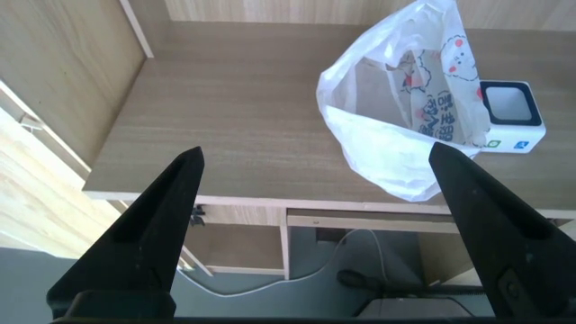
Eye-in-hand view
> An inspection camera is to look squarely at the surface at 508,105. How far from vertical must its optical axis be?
6°
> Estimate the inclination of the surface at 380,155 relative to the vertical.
26°
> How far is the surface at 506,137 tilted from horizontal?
79°
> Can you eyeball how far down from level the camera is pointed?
56°
